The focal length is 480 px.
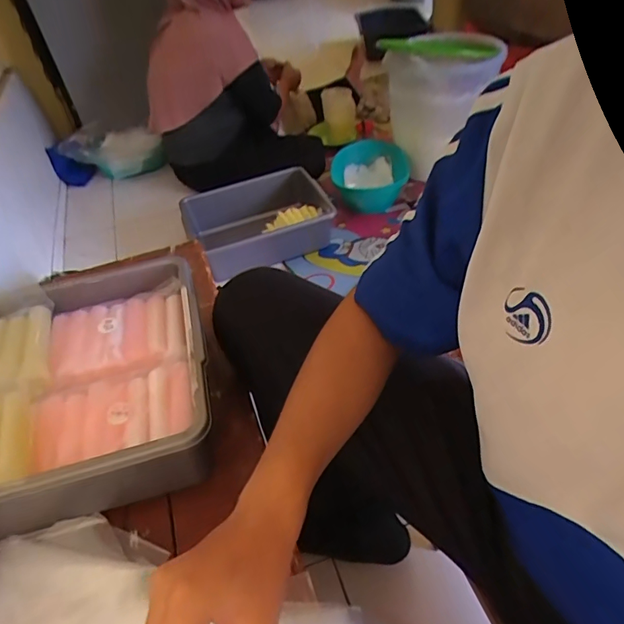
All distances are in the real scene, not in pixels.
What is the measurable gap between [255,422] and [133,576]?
8.12 inches

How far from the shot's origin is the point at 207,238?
1.555 meters

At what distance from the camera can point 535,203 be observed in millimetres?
263

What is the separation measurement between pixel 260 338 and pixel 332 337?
18.4 cm

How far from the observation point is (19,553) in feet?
1.603

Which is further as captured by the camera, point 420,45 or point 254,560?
point 420,45

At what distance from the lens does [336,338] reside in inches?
17.45

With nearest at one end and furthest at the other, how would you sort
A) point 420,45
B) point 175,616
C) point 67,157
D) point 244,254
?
point 175,616
point 244,254
point 420,45
point 67,157

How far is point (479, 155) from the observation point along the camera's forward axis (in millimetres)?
293

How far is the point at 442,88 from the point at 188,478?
50.66 inches

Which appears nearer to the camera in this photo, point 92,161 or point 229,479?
point 229,479

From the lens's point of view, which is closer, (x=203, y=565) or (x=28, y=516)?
(x=203, y=565)

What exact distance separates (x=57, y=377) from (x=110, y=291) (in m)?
0.142

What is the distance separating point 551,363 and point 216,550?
0.763ft

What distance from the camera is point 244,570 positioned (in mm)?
290

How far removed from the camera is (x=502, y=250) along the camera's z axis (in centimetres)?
28.2

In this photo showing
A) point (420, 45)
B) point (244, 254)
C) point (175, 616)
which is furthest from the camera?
point (420, 45)

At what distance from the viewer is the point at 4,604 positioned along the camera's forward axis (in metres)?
0.454

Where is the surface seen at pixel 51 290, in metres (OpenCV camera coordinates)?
(-0.349, -0.029, 0.635)

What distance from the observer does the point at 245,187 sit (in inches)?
58.76

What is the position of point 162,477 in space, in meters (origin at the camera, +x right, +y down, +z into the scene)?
(-0.165, 0.183, 0.526)

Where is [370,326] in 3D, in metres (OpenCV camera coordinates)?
(0.055, 0.013, 0.447)

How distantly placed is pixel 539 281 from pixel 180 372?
400mm
